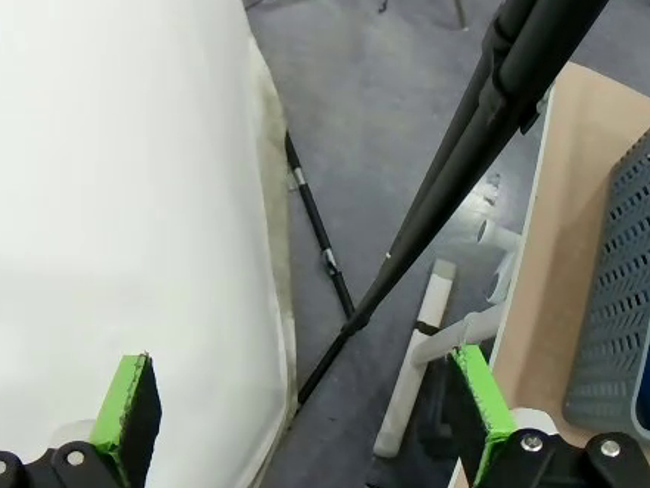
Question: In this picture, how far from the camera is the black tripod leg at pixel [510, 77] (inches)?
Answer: 9.2

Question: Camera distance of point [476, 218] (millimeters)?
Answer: 1428

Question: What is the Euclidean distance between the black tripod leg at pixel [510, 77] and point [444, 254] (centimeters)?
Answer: 119.1

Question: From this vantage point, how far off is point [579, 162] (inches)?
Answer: 19.9

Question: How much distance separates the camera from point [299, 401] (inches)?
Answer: 49.8

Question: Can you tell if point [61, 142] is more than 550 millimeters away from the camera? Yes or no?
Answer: No

